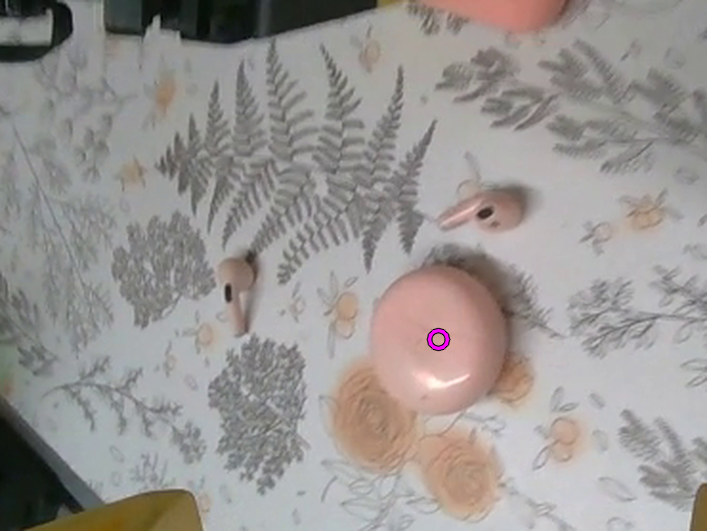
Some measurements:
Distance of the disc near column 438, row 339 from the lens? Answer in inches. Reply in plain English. Estimated at 9.5 inches.
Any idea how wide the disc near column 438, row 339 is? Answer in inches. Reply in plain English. I'd say 1.9 inches.
